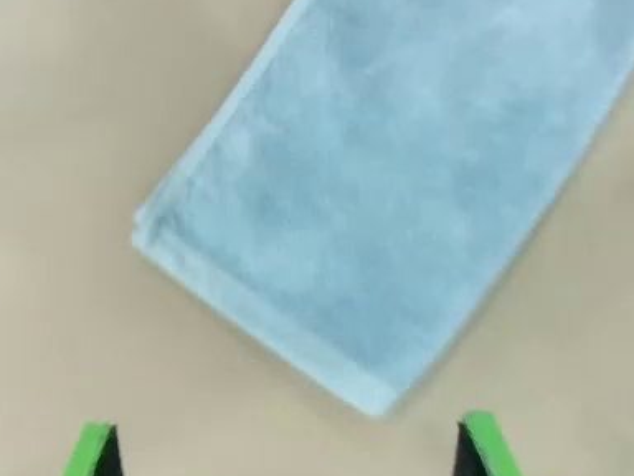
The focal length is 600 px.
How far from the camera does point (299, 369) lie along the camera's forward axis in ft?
1.034

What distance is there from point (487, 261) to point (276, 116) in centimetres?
13.4

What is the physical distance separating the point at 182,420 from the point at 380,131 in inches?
7.48

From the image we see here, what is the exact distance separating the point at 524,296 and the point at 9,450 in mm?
318

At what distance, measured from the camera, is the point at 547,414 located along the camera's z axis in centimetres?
31.8

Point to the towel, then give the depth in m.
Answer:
(425, 142), 0.305 m

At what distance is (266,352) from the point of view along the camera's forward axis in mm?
315

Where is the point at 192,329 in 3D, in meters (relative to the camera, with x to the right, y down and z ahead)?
(-0.067, 0.049, 0.314)

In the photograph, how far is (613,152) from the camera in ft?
1.005

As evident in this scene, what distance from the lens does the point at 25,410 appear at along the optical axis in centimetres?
31.7

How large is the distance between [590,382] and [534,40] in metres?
0.195

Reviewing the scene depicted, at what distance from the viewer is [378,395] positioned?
0.316m

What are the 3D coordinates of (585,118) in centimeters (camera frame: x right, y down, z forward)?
(14.8, -6.7, 30.4)

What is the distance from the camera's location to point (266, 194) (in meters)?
0.307

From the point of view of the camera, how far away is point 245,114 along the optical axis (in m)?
0.304
